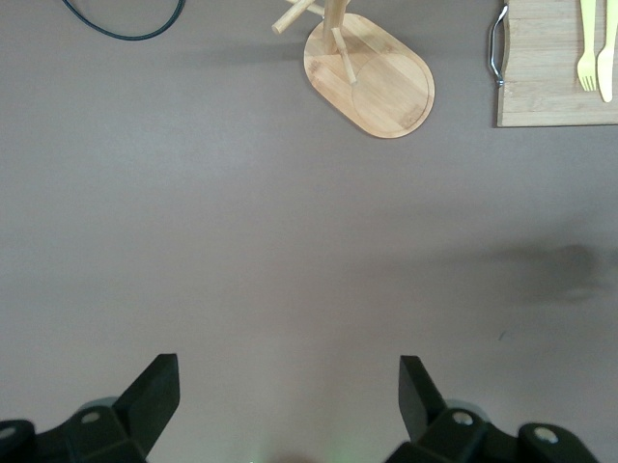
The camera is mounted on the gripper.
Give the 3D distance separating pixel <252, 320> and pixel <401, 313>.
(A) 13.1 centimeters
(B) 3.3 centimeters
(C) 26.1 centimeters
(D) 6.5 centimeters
C
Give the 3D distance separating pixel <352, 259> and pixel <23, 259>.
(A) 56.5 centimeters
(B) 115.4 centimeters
A
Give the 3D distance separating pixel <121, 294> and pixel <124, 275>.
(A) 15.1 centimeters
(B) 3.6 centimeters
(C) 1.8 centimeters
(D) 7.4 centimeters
B
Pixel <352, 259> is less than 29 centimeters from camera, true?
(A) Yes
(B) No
B
